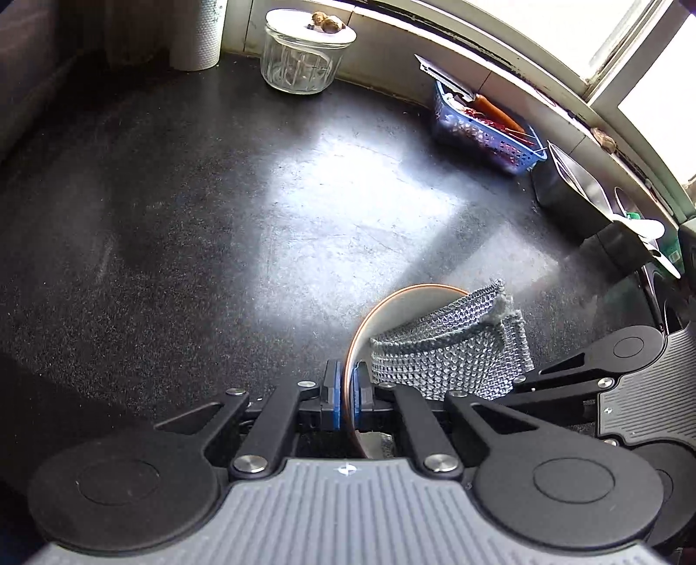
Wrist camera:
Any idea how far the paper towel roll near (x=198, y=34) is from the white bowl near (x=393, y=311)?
Around 37.3 centimetres, point to point.
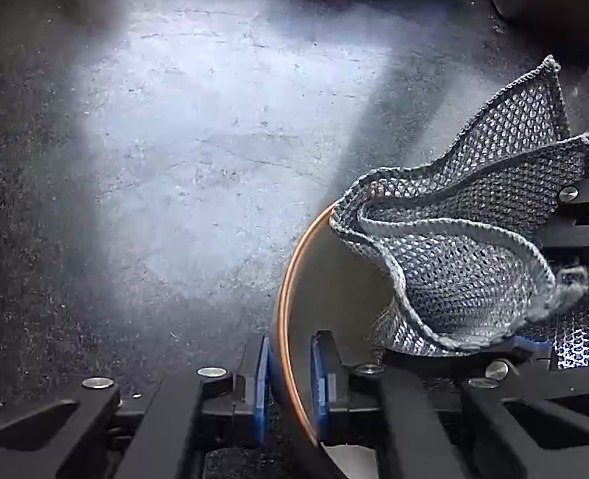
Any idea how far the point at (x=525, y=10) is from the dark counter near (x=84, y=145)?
Around 34.7 centimetres, point to point.
